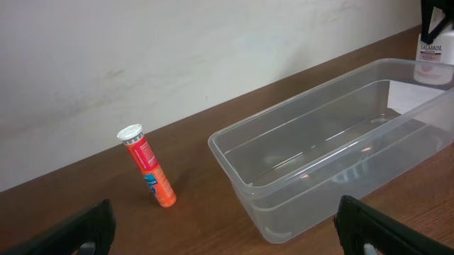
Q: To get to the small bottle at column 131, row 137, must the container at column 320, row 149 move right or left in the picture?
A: left
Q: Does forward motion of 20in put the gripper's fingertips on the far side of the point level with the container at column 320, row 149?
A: Yes.
